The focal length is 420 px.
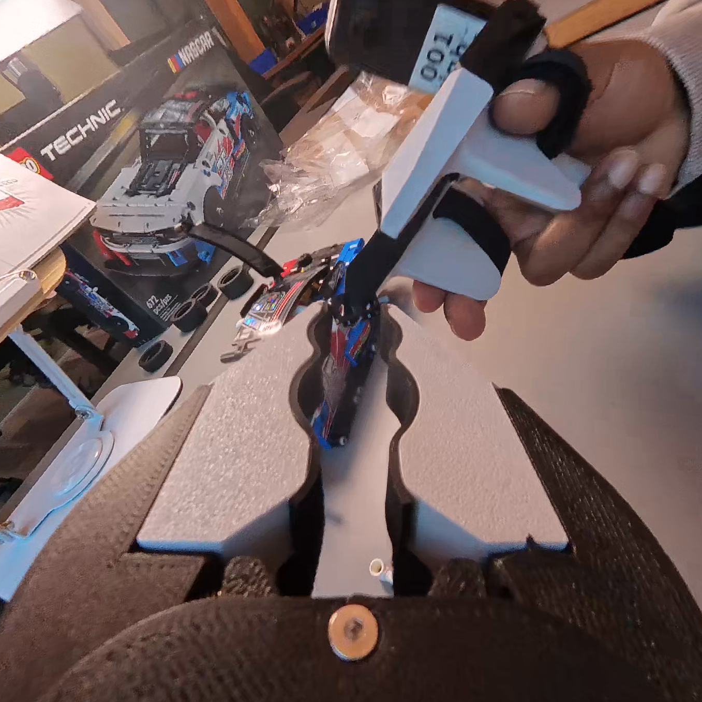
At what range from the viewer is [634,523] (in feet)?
0.219

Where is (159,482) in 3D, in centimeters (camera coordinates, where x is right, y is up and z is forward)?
(-3.3, -2.3, 7.4)

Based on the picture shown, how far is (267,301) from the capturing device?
311 mm

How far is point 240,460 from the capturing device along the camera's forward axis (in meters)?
0.077

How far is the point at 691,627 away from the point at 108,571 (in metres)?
0.080

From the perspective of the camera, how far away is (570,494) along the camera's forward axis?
71 mm

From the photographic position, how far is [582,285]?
25.8 centimetres

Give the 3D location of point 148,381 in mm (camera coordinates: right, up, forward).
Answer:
(-239, -36, 497)

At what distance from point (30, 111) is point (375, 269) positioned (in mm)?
603

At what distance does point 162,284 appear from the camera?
0.584 metres

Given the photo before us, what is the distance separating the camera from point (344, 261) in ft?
1.121

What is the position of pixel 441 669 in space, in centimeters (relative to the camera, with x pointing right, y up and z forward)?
(1.0, -3.6, 4.7)

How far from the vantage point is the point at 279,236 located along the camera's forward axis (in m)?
0.609

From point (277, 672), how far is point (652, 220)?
0.748ft

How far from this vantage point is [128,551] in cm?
6.3
